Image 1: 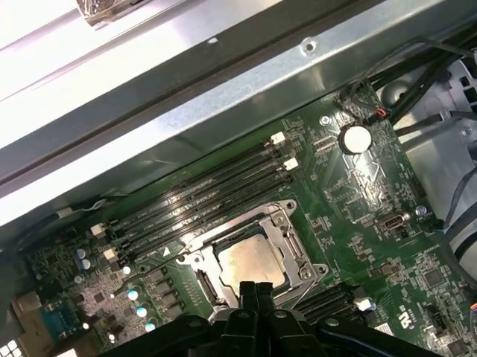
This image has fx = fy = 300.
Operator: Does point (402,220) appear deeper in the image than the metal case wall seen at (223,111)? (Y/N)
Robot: Y
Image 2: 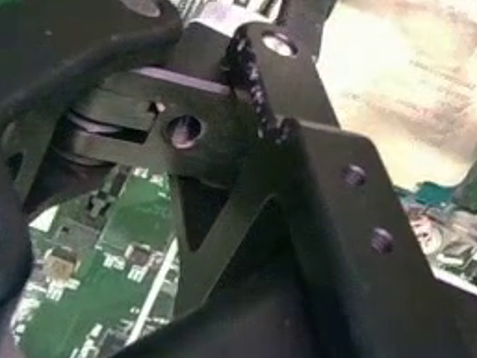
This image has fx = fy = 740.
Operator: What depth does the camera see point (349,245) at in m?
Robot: 0.075 meters
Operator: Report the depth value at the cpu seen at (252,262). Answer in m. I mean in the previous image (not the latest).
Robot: 0.222 meters
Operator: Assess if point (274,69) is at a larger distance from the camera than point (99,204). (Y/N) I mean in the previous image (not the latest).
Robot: N
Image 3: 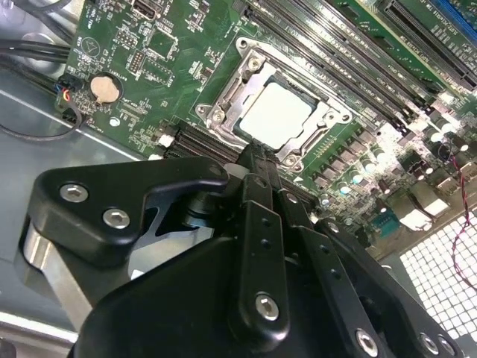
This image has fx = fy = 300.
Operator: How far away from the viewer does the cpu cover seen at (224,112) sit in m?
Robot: 0.218 meters
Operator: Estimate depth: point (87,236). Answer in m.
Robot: 0.065 meters
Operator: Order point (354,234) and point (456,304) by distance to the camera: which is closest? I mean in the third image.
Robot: point (456,304)
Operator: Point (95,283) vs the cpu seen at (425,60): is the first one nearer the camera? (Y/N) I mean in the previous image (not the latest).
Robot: N
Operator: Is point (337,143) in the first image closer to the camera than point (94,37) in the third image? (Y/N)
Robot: N
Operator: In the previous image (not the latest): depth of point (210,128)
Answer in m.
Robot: 0.107 meters
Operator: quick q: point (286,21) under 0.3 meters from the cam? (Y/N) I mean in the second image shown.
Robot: Y
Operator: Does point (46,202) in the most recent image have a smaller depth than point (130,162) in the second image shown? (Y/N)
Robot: Y
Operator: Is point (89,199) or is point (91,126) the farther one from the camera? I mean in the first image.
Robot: point (89,199)
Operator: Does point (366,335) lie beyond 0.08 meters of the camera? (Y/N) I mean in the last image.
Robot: N
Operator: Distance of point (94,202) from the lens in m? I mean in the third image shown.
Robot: 0.071 meters
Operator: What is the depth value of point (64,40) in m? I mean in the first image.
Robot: 0.255 meters
